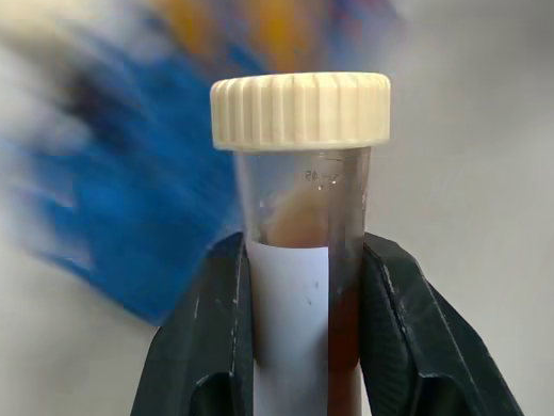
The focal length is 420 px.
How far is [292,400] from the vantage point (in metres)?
0.080

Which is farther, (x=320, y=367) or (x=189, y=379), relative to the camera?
(x=320, y=367)

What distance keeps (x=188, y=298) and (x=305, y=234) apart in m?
0.023

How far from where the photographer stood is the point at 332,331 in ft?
0.256

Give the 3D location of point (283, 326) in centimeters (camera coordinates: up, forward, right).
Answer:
(-2.2, 7.8, 0.1)

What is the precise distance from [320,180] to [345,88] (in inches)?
0.62

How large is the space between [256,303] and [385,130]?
0.131 ft

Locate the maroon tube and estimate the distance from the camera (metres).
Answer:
[300, 272], 0.075 metres

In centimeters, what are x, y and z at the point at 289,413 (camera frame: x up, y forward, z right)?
(-4.0, 8.1, 0.2)

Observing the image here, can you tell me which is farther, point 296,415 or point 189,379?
point 296,415

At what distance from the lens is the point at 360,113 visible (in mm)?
72

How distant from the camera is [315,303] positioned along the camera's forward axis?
7.6 cm

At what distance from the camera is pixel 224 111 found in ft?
0.248

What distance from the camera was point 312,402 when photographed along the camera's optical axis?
0.263 feet

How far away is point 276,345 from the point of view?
7.9 cm

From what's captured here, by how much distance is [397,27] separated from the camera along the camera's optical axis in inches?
10.22

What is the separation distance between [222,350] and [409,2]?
267 mm
